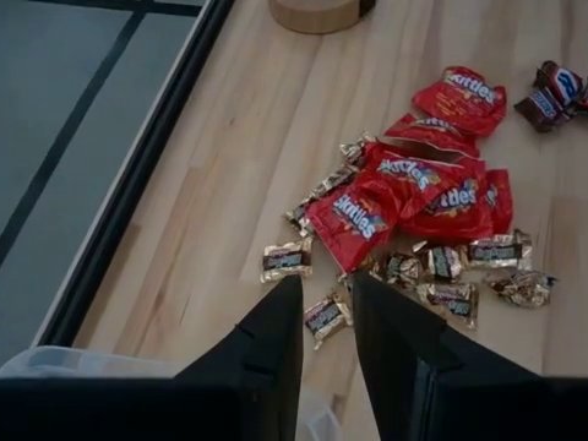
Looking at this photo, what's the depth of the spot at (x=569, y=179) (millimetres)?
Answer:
361 mm.
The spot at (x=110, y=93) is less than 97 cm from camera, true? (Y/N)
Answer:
N.
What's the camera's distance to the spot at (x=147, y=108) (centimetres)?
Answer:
158.3 cm.
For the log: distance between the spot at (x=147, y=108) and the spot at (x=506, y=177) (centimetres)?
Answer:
151.0 cm.
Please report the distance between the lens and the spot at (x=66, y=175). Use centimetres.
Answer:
150.8 cm.
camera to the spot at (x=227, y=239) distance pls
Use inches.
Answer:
15.0 in.
